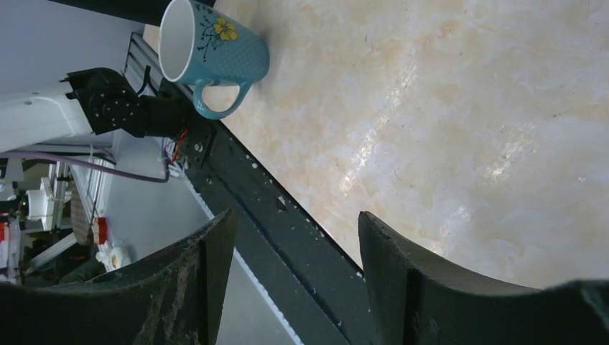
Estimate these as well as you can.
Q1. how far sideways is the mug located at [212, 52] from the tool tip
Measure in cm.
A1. Left: 8.6 cm

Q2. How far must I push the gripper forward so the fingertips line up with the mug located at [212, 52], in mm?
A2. 207 mm

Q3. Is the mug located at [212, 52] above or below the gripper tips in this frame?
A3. Above

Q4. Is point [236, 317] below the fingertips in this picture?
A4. Yes

